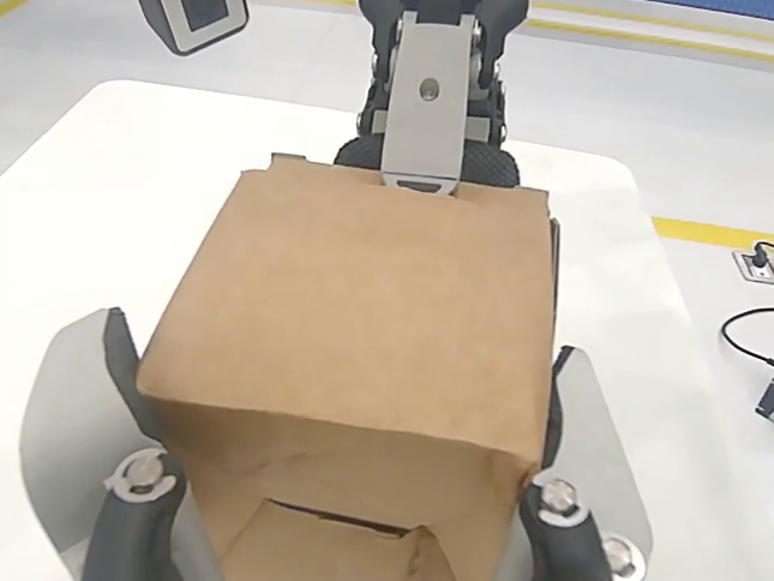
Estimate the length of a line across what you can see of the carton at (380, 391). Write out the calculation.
Physical size ≈ 7.3 cm
Endpoints: (143, 357), (545, 415)
Apparent size = √((545 - 143)² + (415 - 357)²) = 406 px
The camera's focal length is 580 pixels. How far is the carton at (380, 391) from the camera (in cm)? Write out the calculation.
Depth = focal length × physical size / apparent size = 580 × 7.3 / 406 = 10.4 cm
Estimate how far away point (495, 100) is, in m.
0.193
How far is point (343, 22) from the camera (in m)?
2.551
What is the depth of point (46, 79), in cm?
196.2
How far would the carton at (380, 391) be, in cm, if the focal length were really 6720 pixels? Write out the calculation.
Depth = focal length × physical size / apparent size = 6720 × 7.3 / 406 = 120.8 cm
